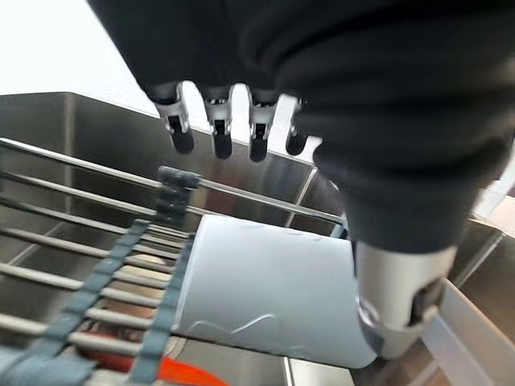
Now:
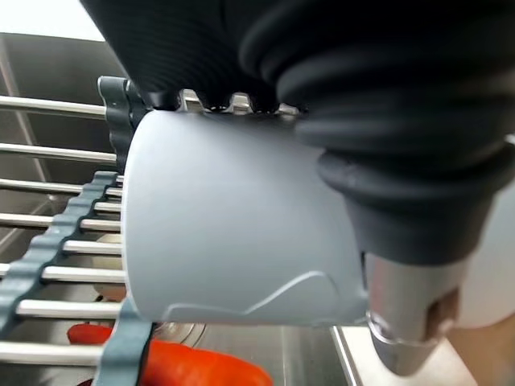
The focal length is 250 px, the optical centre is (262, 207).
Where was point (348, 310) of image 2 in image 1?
[287, 340]
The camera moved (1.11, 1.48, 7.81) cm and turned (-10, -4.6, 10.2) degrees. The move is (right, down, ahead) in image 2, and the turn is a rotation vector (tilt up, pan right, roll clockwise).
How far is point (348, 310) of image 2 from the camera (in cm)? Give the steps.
Match in image 1: (287, 340)
Lens distortion: small
With the camera's turn undone = (287, 340) rotated by (10, 4.6, -10.2) degrees = (323, 282)
Disparity in y = 282 − 310 = -28 px
Pixels from centre = 282 − 207 = 75 px
Depth = (focal length × move down − pixels from centre × move ahead) ÷ disparity = (250 × 1.48 − 75 × 7.81) ÷ (-28) = (370 − 585.75) ÷ (-28) = -215.75 ÷ (-28) = 7.7 cm
